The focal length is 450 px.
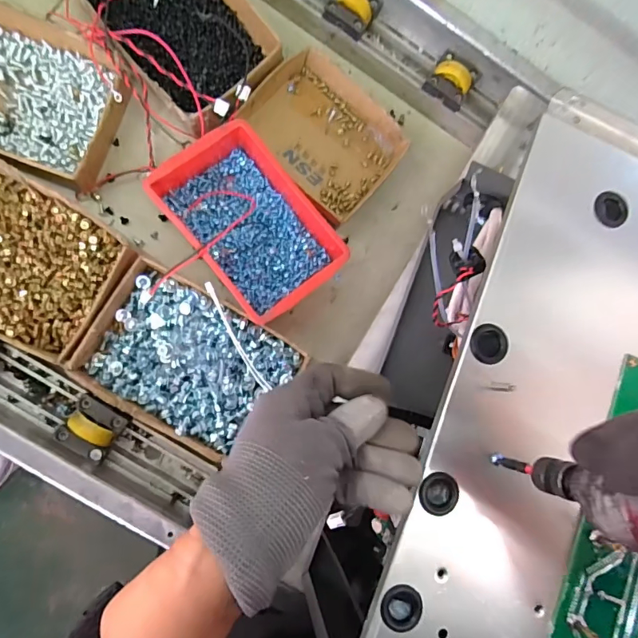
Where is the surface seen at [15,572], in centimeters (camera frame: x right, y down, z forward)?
(-74.5, 62.3, 107.9)

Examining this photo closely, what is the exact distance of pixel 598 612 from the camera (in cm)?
28.3

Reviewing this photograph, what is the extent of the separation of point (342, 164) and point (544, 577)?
46.6 cm

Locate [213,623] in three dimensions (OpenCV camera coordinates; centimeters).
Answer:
(-4.8, 13.8, 20.1)

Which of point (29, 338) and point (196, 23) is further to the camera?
point (196, 23)

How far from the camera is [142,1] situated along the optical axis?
1.699ft

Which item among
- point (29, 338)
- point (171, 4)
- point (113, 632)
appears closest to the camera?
point (113, 632)

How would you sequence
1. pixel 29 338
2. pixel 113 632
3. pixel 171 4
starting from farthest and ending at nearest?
pixel 171 4 → pixel 29 338 → pixel 113 632

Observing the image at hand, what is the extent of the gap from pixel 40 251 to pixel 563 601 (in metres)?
0.534

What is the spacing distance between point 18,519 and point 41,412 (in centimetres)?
87.5

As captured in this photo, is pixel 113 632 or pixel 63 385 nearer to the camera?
pixel 113 632

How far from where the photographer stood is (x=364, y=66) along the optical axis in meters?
0.569

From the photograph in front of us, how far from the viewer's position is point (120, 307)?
0.488 m

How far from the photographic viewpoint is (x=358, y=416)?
0.830 feet

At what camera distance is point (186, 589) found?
19.2 cm

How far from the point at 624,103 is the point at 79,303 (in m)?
0.671

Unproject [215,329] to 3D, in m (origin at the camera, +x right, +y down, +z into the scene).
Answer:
(-0.112, 0.011, 0.485)

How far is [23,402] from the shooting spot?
17.76 inches

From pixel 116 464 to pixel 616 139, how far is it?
52.8 cm

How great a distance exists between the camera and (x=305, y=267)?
522 mm

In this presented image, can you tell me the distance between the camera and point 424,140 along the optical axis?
0.587 m

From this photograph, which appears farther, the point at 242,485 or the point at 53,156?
the point at 53,156

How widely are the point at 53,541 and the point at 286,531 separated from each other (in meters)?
1.215
